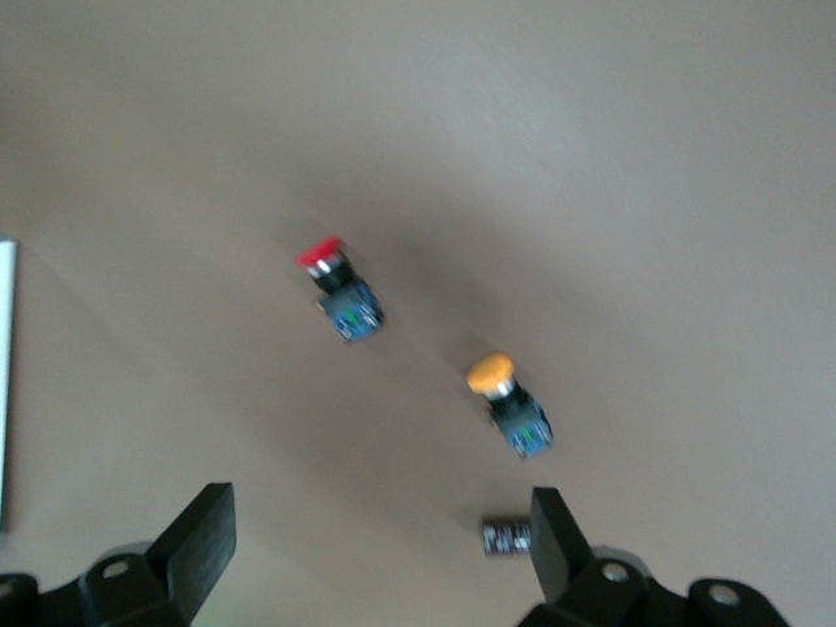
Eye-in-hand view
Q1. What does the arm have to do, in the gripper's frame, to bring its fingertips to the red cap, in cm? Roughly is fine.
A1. left by 6, up by 8, forward by 23

